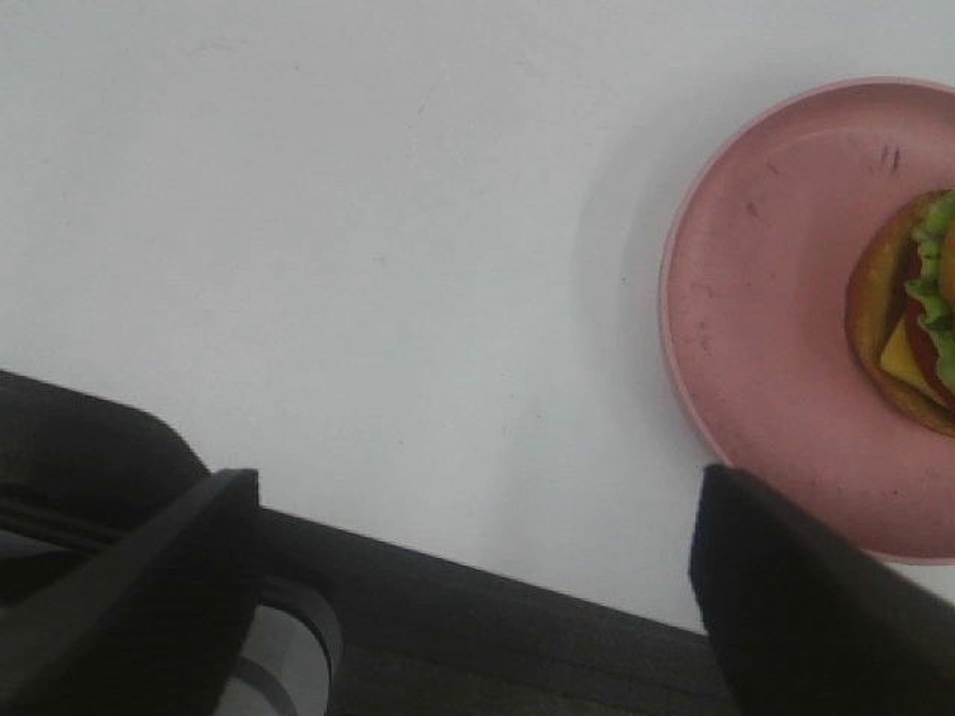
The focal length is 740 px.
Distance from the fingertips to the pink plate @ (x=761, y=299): 25.4 centimeters.
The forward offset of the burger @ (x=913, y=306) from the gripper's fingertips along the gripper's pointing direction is 16.7 centimeters.
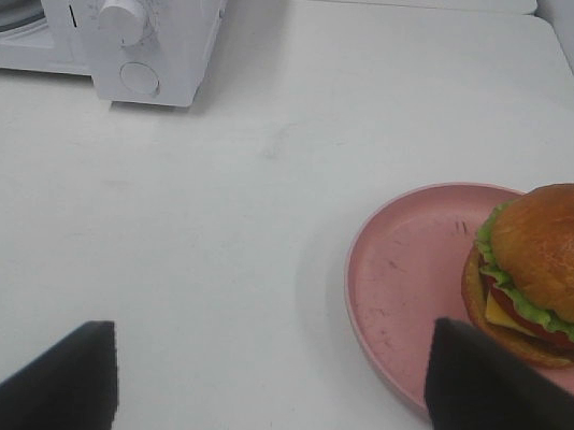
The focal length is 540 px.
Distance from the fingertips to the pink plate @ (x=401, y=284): 30.2 centimeters.
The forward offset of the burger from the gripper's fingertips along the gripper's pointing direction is 16.7 centimeters.
